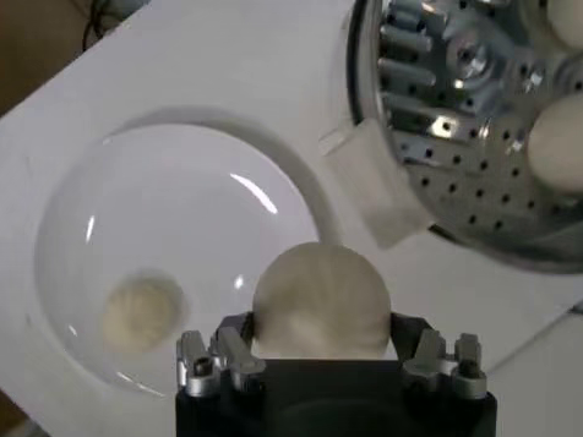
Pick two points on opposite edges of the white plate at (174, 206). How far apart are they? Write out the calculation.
Actual size ≈ 31.7 cm
Edges: (62, 343), (250, 145)
Size in pixels = √((250 - 62)² + (343 - 145)²) = 273 px
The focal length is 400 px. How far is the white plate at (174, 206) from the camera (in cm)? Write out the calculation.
Distance = focal length × actual size / size in pixels = 400 × 31.7 / 273 = 46.4 cm
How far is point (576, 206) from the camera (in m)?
0.34
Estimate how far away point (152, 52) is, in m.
0.43
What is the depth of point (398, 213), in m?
0.28
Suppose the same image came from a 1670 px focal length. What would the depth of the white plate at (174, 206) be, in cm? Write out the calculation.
Distance = focal length × actual size / size in pixels = 1670 × 31.7 / 273 = 193.9 cm
